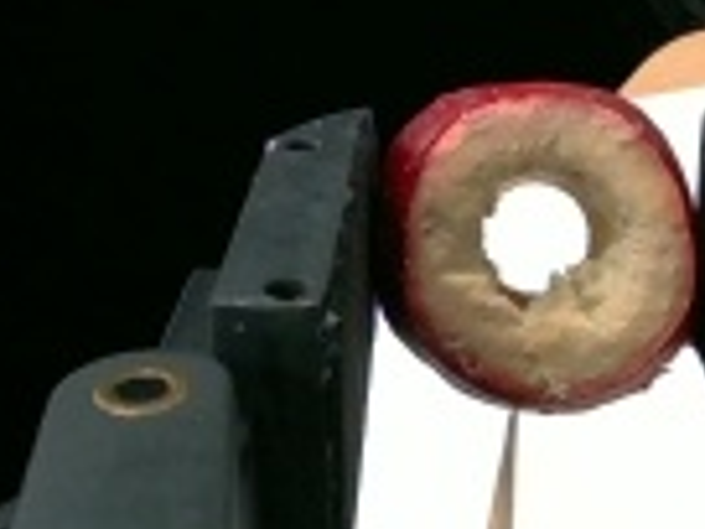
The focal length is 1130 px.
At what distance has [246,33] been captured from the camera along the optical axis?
4.233ft

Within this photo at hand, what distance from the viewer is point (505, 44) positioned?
4.733ft

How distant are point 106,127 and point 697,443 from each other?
98.2cm

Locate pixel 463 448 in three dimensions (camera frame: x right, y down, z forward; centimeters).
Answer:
(4.2, 6.7, 42.2)

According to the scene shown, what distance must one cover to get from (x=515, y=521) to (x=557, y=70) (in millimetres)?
1185

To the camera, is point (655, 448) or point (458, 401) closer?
point (655, 448)

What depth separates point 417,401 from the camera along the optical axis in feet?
1.551

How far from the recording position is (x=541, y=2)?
1466mm

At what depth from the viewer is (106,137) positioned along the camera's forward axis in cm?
122.5

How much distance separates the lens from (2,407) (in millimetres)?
1193

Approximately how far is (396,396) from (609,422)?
13.3 centimetres

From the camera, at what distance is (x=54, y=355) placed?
1.214 metres

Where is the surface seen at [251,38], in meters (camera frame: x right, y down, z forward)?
(-0.114, -0.261, 1.292)

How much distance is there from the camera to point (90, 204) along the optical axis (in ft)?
4.008

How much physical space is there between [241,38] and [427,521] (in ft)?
3.156

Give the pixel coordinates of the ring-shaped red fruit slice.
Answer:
(541, 241)
